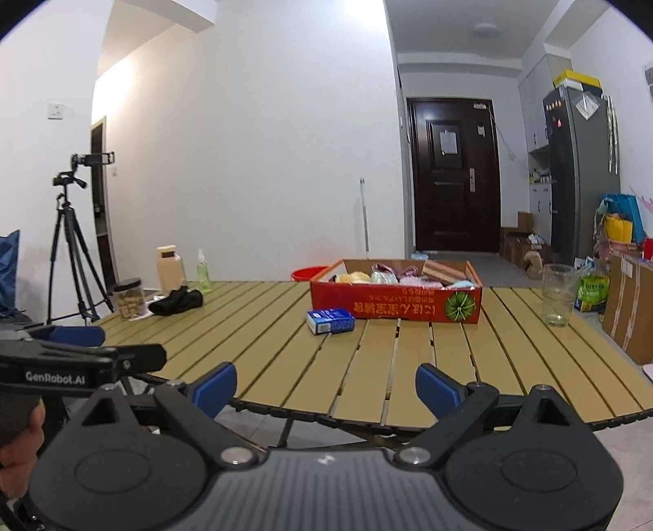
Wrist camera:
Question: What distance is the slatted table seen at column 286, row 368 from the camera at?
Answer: Looking through the camera, the slatted table seen at column 286, row 368 is about 1.4 feet away.

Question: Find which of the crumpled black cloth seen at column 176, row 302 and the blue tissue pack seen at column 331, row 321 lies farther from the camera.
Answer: Between the crumpled black cloth seen at column 176, row 302 and the blue tissue pack seen at column 331, row 321, the more distant from the lens is the crumpled black cloth.

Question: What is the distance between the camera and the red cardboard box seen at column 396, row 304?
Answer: The distance from the camera to the red cardboard box seen at column 396, row 304 is 1.8 feet.

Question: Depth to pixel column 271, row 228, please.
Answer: Pixel column 271, row 228 sits 6.8 feet from the camera.

